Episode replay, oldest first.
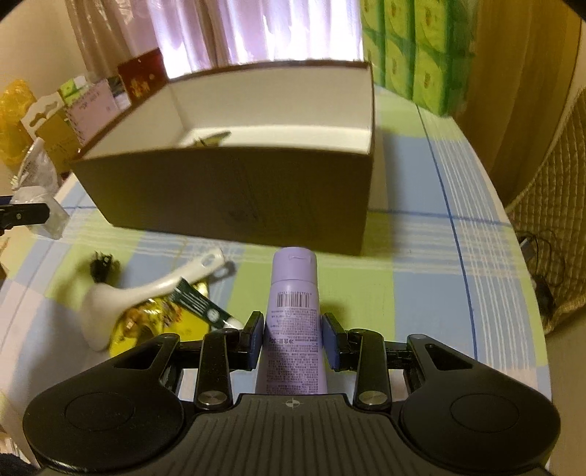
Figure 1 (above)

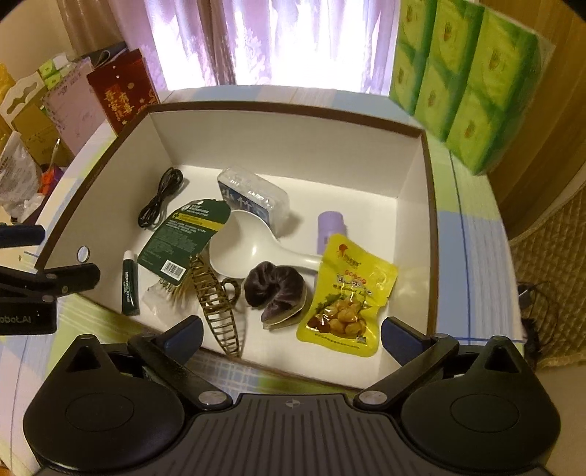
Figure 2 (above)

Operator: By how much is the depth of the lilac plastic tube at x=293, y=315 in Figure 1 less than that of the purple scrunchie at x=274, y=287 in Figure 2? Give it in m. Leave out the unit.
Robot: 0.13
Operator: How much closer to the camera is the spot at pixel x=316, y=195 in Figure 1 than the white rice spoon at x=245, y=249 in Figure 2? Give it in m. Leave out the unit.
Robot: 0.10
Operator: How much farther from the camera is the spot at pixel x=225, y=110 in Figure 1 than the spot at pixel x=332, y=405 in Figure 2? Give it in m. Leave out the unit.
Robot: 0.36
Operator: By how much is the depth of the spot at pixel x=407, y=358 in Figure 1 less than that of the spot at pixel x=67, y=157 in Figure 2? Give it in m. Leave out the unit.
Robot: 0.75
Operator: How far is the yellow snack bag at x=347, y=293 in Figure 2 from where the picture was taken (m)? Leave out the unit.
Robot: 0.26
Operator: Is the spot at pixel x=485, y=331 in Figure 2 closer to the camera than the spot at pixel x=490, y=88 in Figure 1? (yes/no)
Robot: yes
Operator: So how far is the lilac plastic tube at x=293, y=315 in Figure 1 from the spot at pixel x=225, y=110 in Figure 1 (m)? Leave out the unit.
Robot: 0.41
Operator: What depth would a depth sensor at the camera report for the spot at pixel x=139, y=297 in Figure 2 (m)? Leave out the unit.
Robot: 0.29
